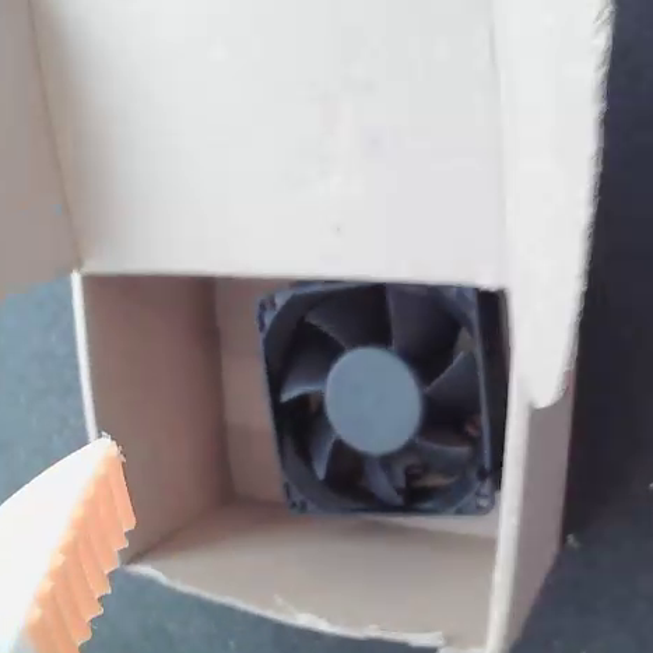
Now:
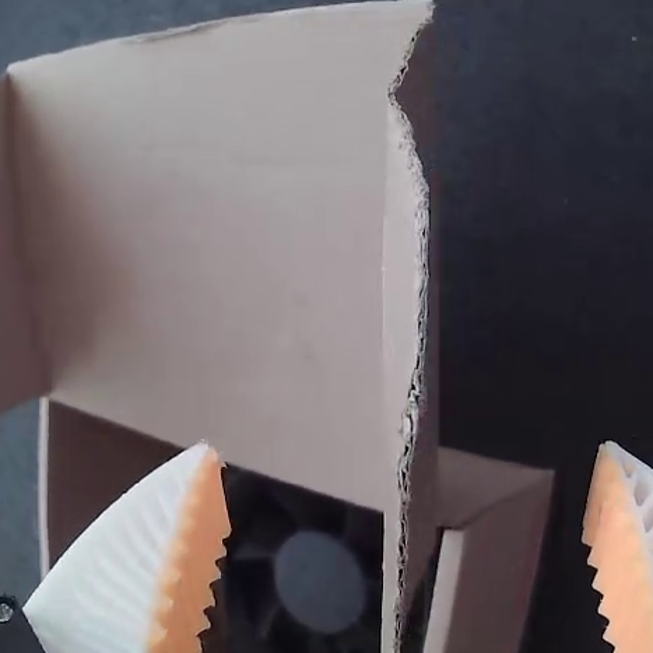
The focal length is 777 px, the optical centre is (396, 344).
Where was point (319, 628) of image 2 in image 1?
[378, 450]
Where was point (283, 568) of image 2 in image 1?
[332, 396]
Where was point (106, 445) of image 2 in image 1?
[138, 311]
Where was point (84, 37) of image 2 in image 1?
out of view
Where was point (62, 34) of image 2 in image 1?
out of view
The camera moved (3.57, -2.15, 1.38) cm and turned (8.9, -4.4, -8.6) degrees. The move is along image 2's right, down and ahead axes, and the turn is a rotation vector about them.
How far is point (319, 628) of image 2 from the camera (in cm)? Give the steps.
In image 1: (378, 450)
Lens distortion: too large to triangulate
Depth by eye ≈ 27.6 cm
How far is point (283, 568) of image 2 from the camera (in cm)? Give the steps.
In image 1: (332, 396)
Lens distortion: too large to triangulate
Depth by eye ≈ 28.1 cm
